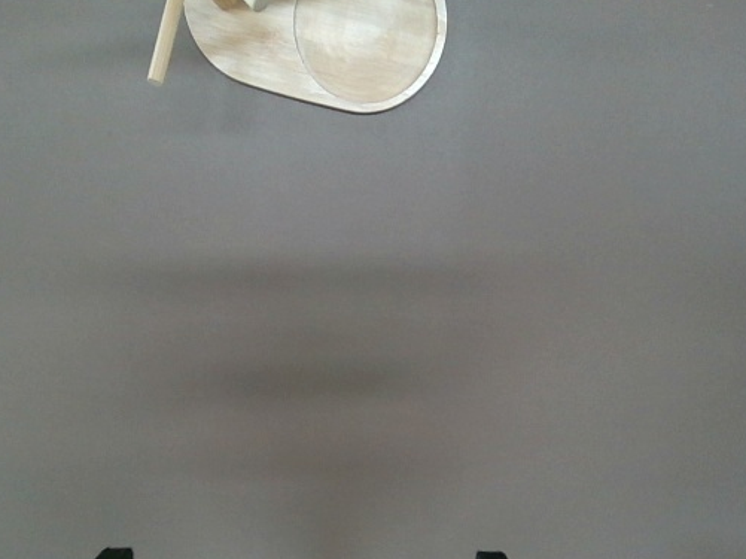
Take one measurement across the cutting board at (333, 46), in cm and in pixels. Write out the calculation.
Actual size ≈ 20.5 cm
Edges: (198, 46), (442, 46)
Size in the image = 442 - 198 = 244 px
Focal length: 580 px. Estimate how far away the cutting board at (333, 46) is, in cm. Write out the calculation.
Distance = focal length * actual size / size in the image = 580 * 20.5 / 244 = 48.7 cm
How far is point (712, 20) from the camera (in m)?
0.488
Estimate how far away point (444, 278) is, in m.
0.556
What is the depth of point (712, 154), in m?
0.525
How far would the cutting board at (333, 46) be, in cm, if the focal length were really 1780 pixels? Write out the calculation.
Distance = focal length * actual size / size in the image = 1780 * 20.5 / 244 = 149.5 cm
